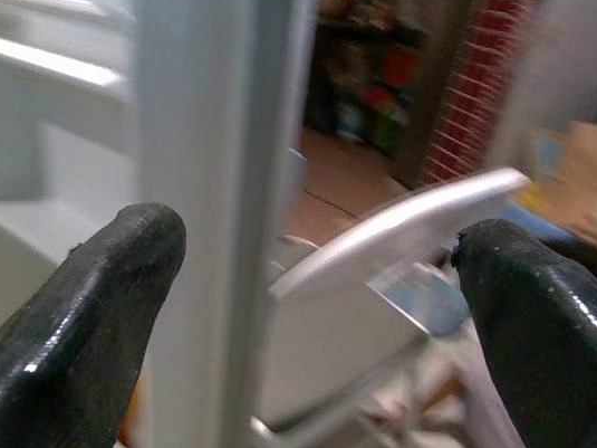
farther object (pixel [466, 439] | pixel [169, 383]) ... Pixel [466, 439].
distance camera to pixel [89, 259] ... 2.8 in.
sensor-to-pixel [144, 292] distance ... 3.1 in.
